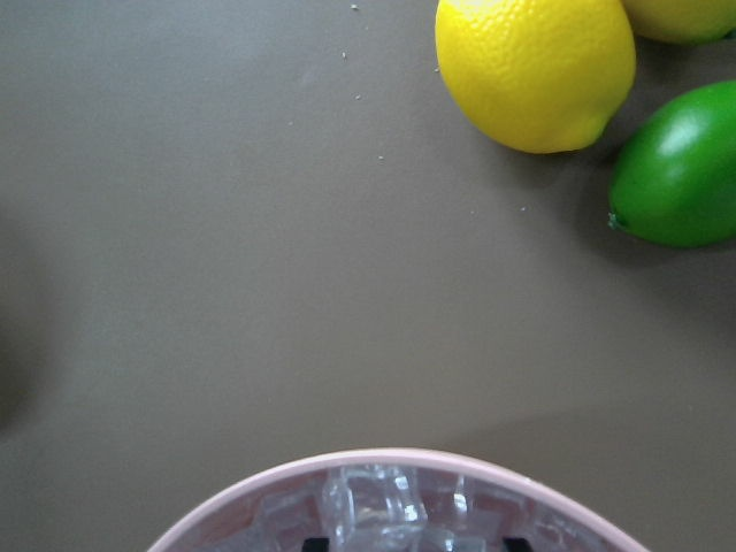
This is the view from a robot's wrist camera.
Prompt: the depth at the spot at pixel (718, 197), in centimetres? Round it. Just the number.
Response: 18

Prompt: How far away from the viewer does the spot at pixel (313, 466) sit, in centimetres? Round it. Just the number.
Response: 15

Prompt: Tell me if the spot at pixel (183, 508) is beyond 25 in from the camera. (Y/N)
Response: N

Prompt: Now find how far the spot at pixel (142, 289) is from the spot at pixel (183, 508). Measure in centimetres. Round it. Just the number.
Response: 11

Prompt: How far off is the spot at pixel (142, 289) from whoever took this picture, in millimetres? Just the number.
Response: 273

